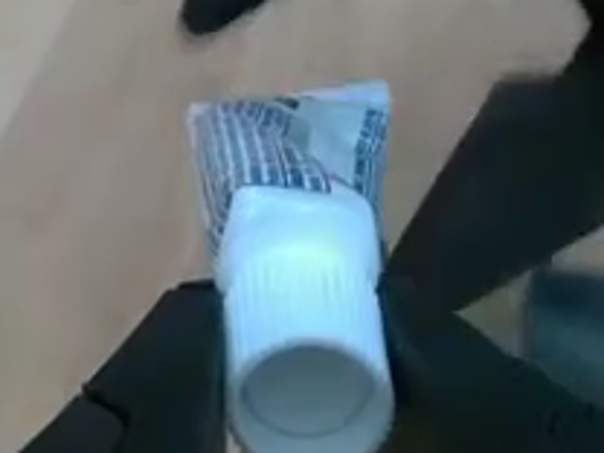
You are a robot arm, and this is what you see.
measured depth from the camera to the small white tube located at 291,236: 4.0 inches
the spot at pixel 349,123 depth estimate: 5.2 inches
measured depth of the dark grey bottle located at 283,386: no dark grey bottle in this image
